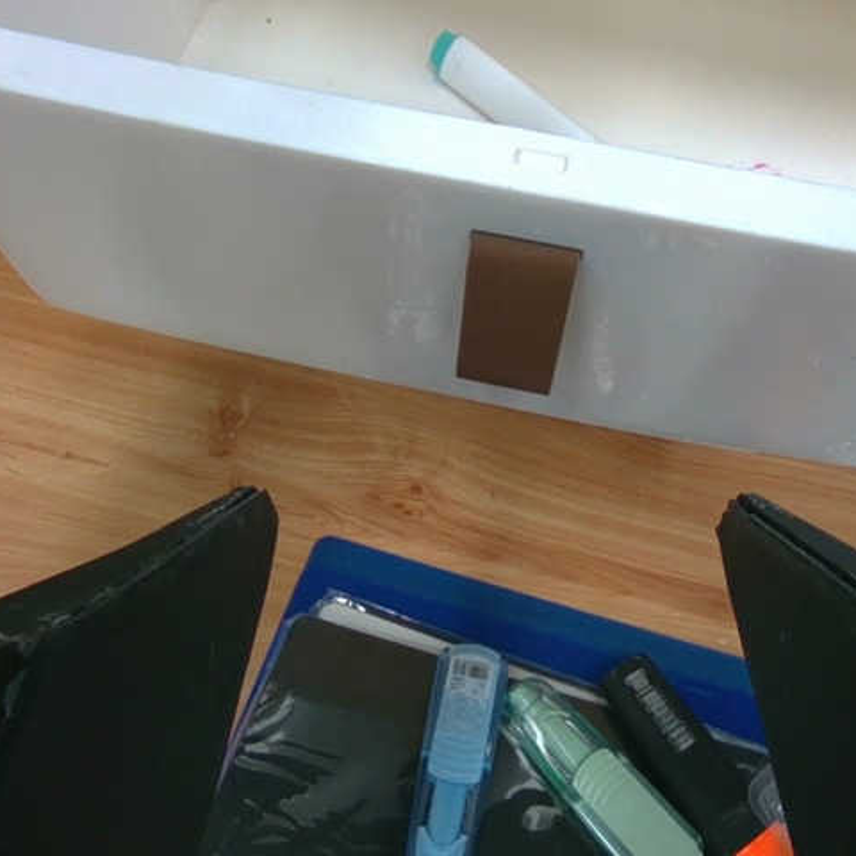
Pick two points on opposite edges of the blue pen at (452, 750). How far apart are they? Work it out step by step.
True span: about 2.4 cm
Opposite edges: (425, 746), (493, 758)
Apparent span = sqrt((493 - 425)^2 + (758 - 746)^2) = 69 px
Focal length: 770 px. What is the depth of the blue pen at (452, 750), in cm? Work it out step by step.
Distance = focal length * true span / apparent span = 770 * 2.4 / 69 = 26.8 cm
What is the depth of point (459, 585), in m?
0.322
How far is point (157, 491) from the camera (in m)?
0.332
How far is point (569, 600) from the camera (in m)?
0.323
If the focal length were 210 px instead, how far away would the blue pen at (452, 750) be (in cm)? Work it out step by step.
Distance = focal length * true span / apparent span = 210 * 2.4 / 69 = 7.3 cm
